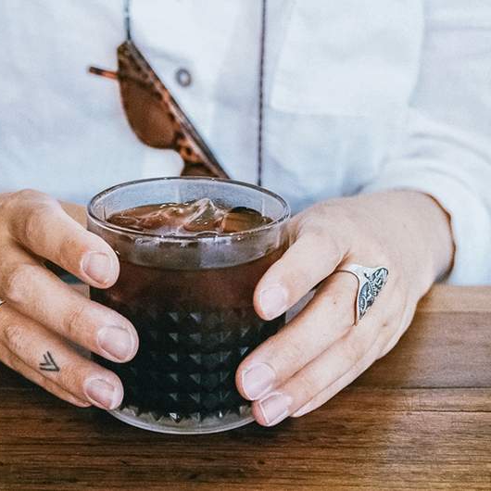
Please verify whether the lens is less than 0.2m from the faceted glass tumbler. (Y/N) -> N
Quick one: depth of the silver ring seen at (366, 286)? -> 0.398m
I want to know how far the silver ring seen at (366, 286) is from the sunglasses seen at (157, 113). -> 0.204m
